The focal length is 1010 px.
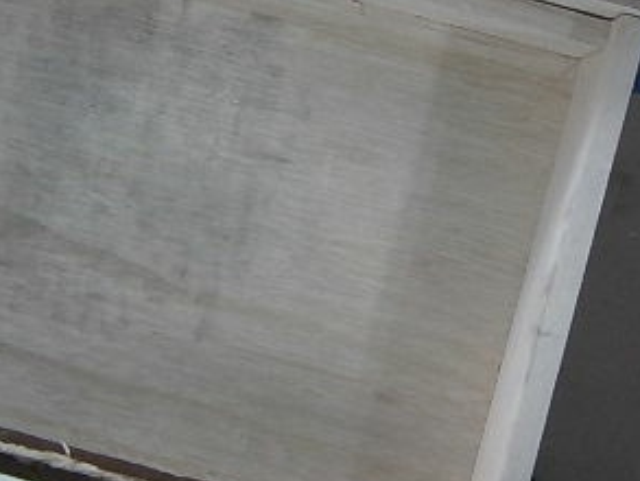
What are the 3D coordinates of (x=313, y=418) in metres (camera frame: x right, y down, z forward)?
(-0.002, 0.065, 0.382)

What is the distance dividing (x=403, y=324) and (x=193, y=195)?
91mm

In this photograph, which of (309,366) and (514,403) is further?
(309,366)

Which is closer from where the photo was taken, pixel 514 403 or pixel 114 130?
pixel 514 403

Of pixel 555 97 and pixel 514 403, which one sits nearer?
pixel 514 403

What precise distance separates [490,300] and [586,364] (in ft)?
0.471

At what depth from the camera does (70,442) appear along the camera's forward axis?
38.6 centimetres

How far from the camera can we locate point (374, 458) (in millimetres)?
383

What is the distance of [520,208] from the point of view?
0.374m

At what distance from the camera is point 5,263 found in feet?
1.251

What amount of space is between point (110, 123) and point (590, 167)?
174mm

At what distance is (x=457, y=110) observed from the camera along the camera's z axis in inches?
14.64

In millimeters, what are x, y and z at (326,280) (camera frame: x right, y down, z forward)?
(3, 15, 378)

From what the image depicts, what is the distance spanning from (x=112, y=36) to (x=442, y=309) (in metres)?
0.158

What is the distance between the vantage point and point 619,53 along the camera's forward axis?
323mm

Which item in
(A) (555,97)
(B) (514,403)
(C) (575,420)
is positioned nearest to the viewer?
(B) (514,403)

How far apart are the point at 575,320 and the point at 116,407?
0.228m

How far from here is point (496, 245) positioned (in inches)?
14.76

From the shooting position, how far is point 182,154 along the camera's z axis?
14.82 inches

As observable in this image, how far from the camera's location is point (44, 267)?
381 millimetres

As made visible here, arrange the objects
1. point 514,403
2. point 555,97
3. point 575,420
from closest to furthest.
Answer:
point 514,403 < point 555,97 < point 575,420

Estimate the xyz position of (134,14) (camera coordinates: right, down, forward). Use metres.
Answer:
(-0.069, -0.083, 0.374)

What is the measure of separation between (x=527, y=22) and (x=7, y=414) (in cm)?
23.4
